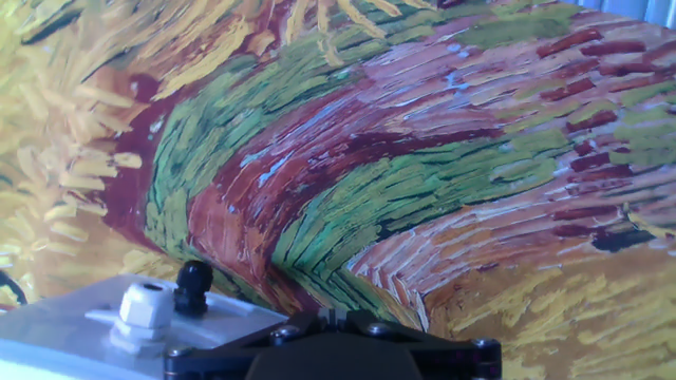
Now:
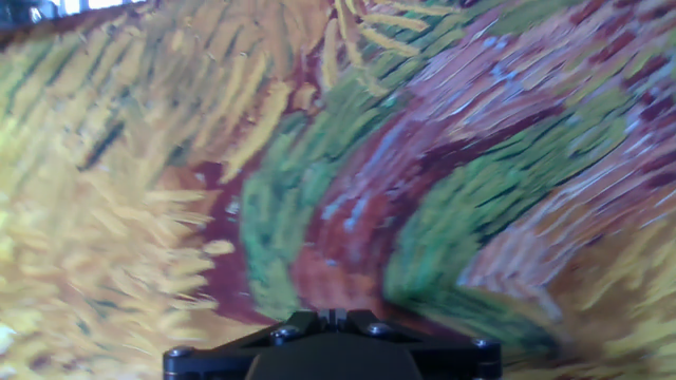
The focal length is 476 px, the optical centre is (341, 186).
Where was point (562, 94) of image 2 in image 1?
[505, 119]
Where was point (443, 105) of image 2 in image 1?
[390, 94]
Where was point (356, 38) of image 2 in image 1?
[329, 3]
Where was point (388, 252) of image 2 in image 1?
[289, 217]
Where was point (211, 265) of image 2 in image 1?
[115, 174]
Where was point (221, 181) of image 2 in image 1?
[153, 97]
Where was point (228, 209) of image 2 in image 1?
[151, 127]
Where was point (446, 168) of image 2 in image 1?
[372, 155]
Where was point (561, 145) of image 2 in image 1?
[487, 167]
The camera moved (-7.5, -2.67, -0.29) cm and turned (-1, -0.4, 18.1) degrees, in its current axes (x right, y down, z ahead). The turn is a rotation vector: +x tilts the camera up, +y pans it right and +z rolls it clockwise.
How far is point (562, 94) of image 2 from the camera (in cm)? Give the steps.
Same point in image 1: (505, 119)
Lens distortion: small
Corrected for the turn = (505, 119) rotated by (1, 0.4, -18.1) degrees = (479, 62)
Parallax in x = 479 − 562 = -83 px
Pixels from centre = 479 − 341 = 138 px
Depth = (focal length × move right − pixels from centre × move ahead) ÷ parallax = (476 × (-7.5) − 138 × (-0.29)) ÷ (-83) = (-3570 − (-40.02)) ÷ (-83) = -3529.98 ÷ (-83) = 42.5 cm
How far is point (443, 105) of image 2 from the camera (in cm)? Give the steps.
Same point in image 1: (390, 94)
Lens distortion: small
Corrected for the turn = (390, 94) rotated by (1, 0.4, -18.1) degrees = (361, 74)
Parallax in x = 361 − 443 = -82 px
Pixels from centre = 361 − 341 = 20 px
Depth = (focal length × move right − pixels from centre × move ahead) ÷ parallax = (476 × (-7.5) − 20 × (-0.29)) ÷ (-82) = (-3570 − (-5.8)) ÷ (-82) = -3564.2 ÷ (-82) = 43.5 cm
